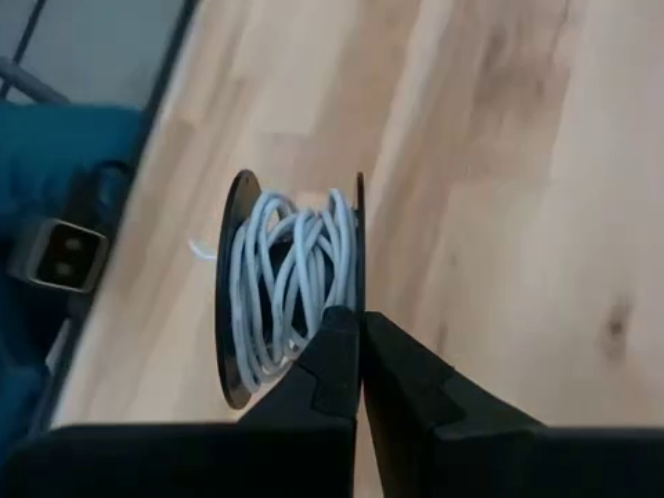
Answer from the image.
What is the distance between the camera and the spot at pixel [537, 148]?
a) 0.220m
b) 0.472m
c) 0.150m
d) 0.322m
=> a
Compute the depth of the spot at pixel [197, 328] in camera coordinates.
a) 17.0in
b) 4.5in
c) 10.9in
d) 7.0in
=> c
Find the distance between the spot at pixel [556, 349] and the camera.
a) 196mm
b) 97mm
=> a
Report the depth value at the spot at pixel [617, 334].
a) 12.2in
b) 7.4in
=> b
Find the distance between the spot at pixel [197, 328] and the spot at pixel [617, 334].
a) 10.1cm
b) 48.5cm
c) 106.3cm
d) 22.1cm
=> d
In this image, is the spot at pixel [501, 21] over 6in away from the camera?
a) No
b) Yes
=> b
